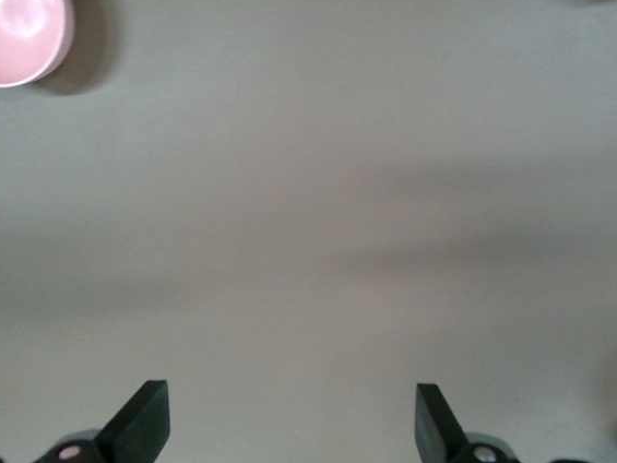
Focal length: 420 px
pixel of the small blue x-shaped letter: no small blue x-shaped letter in this image
distance from camera to the surface at (52, 303): 51cm
distance the surface at (125, 318) to the pink bowl at (14, 25): 32cm
deeper of the surface at (92, 403) and the surface at (95, 32): the surface at (92, 403)
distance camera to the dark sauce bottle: no dark sauce bottle in view
